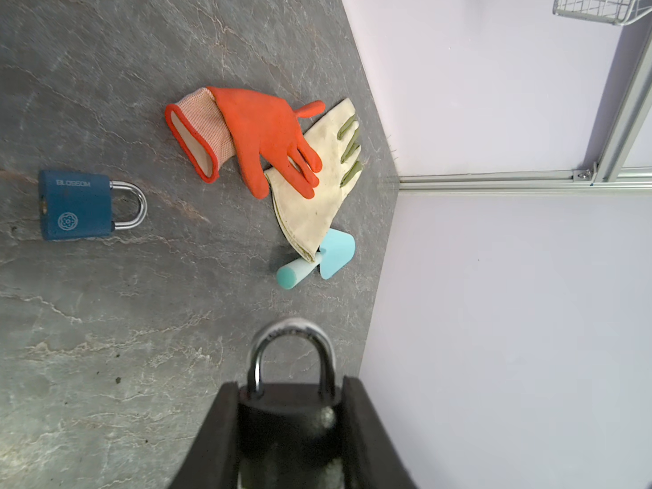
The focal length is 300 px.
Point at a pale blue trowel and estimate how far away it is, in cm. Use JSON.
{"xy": [336, 252], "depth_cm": 46.6}
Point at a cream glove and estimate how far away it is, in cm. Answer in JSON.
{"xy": [303, 215], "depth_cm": 39.9}
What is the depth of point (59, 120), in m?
0.182
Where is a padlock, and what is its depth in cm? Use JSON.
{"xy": [75, 194], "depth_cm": 17.9}
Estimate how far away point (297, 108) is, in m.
0.385
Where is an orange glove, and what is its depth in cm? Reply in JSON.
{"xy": [262, 126], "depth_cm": 28.9}
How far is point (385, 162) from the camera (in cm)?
67.4
